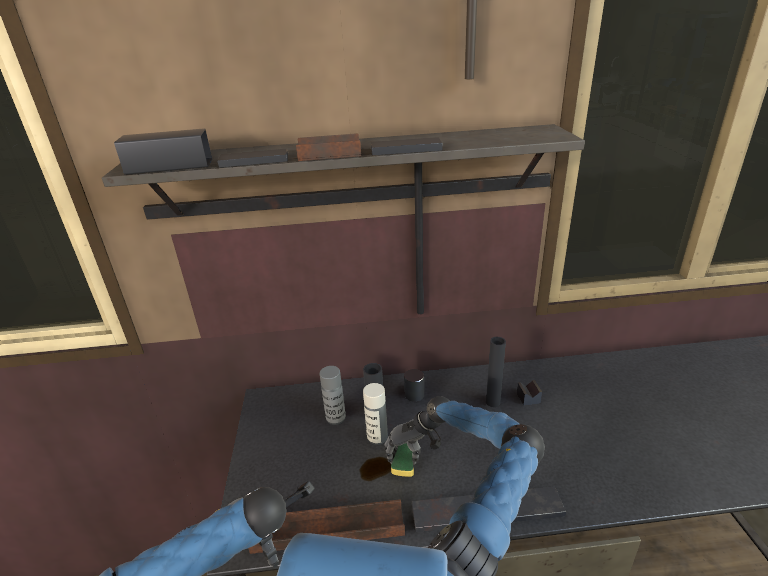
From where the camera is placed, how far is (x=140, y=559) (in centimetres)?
66.6

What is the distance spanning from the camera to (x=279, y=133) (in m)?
1.386

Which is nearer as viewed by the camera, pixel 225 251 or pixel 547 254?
pixel 225 251

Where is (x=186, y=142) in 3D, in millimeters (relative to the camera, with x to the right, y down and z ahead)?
(-479, -353, 1195)

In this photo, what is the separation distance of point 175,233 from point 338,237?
495 millimetres

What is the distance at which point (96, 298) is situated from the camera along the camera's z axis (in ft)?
5.310

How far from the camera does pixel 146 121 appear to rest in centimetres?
133.6

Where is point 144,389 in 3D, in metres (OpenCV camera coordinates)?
(-0.868, 0.368, 1.785)

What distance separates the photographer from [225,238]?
4.994 feet

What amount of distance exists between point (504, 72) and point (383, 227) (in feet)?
1.838

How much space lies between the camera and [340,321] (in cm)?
171.7

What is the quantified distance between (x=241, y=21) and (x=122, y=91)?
1.203ft

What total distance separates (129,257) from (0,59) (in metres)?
0.589

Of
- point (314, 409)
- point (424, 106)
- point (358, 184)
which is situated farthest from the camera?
point (314, 409)

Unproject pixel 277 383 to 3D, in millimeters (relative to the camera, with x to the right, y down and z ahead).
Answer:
(-396, 355, 1832)

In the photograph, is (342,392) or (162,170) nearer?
(162,170)

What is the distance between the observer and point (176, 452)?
77.00 inches

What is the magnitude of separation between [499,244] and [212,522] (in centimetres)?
121.2

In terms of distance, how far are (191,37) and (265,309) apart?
0.825 metres

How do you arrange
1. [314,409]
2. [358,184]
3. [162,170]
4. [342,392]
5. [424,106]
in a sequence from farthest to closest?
[314,409], [342,392], [358,184], [424,106], [162,170]

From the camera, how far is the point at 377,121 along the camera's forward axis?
1.396 metres

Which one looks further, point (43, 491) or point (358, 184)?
point (43, 491)

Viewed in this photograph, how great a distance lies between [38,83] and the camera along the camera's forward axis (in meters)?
1.260
